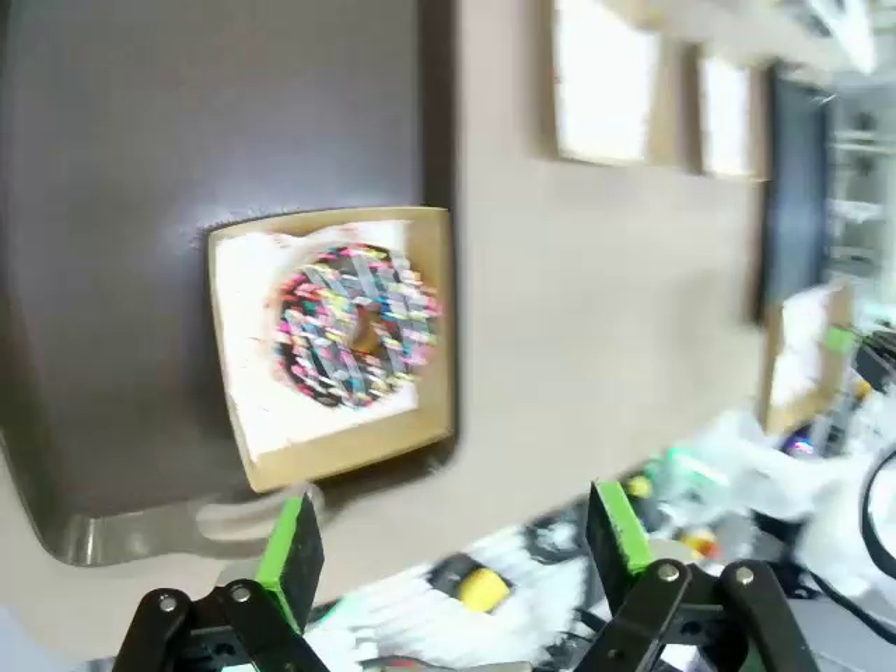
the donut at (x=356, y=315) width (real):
9.0 cm
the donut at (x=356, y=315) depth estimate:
27.2 cm
